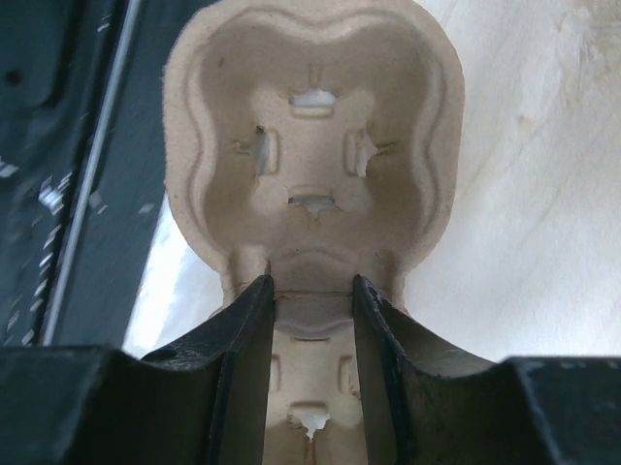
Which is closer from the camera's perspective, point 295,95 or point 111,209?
point 295,95

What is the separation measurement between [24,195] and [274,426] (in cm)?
15.4

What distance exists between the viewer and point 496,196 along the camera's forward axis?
0.195 m

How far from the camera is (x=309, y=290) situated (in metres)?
0.148

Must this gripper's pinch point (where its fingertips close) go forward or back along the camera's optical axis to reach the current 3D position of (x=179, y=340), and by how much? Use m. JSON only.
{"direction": "back", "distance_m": 0.065}

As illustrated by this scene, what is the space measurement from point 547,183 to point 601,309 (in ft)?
0.262

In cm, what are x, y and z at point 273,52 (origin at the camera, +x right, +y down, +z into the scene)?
(-1.6, -6.7, 13.8)

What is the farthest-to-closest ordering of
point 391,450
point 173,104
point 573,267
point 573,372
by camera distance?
point 573,267
point 173,104
point 391,450
point 573,372

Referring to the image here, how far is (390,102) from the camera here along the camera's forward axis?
0.145m

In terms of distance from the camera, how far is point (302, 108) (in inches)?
6.14

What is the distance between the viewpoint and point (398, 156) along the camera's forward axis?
145mm

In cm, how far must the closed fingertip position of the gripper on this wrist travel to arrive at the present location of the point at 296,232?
2.2

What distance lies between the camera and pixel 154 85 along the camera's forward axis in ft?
0.585

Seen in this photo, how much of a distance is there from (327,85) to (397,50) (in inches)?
1.21

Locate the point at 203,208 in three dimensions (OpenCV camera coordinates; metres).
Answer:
(-0.042, -0.011, 0.140)

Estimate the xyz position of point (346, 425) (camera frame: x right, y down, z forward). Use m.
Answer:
(0.012, 0.081, 0.164)

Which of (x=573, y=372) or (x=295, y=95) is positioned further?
(x=295, y=95)

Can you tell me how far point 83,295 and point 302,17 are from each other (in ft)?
0.539

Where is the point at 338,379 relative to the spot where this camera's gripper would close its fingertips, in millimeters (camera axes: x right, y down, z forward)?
(10, 43, 14)

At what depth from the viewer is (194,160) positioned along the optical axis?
0.134m

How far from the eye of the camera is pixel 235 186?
15.2cm

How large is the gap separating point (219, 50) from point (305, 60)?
0.101ft

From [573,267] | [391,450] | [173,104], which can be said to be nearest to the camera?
[391,450]

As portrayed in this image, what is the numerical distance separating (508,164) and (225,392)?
18.1 centimetres

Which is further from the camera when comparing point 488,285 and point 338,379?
point 488,285

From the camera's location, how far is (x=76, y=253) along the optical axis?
18.5 centimetres

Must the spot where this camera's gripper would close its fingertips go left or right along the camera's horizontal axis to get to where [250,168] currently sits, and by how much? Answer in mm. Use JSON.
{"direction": "left", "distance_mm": 27}
